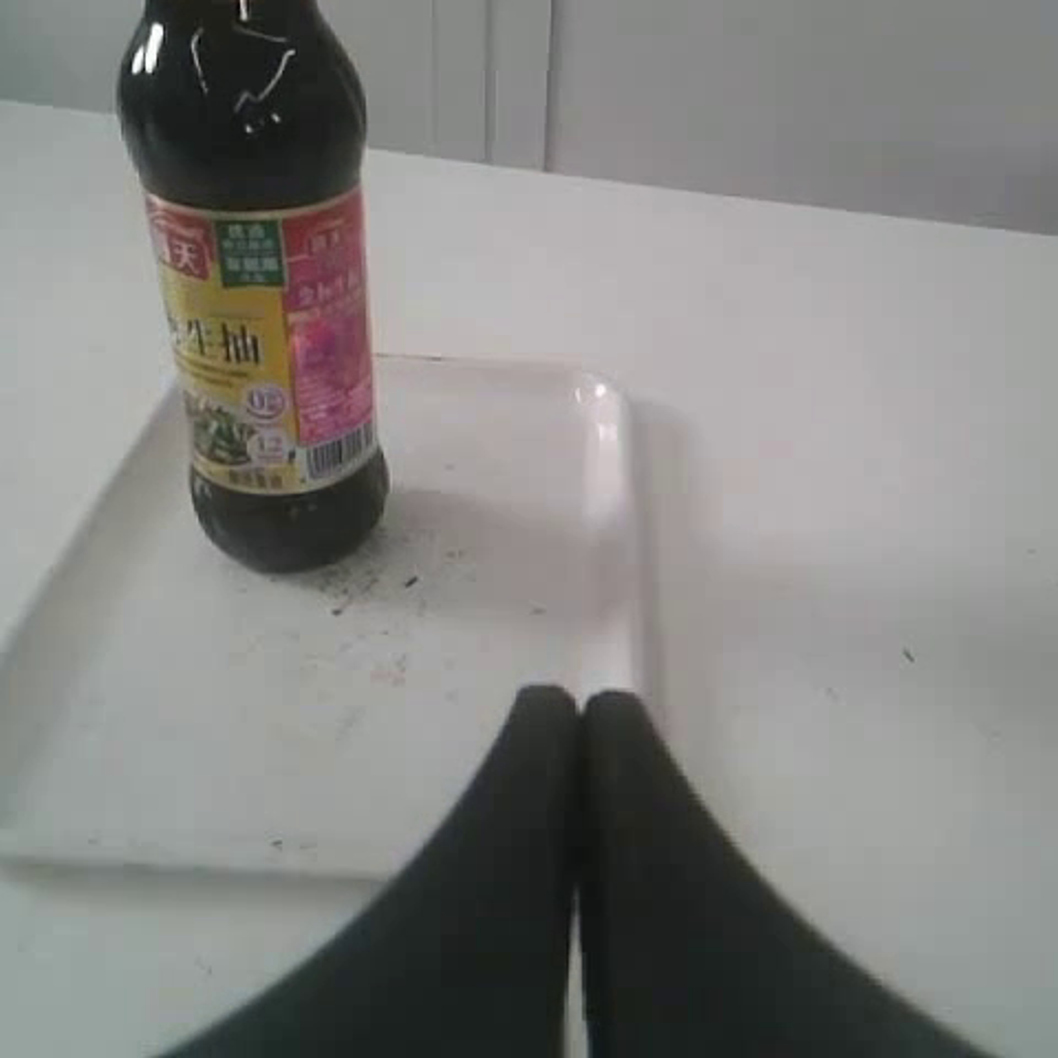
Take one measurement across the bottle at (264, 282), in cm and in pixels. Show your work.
Real size ≈ 5.9 cm
Edge pixels: (164, 289), (364, 277)
Apparent size = √((364 - 164)² + (289 - 277)²) = 200 px
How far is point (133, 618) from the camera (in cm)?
35.9
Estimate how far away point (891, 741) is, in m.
0.33
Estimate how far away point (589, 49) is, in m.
1.04
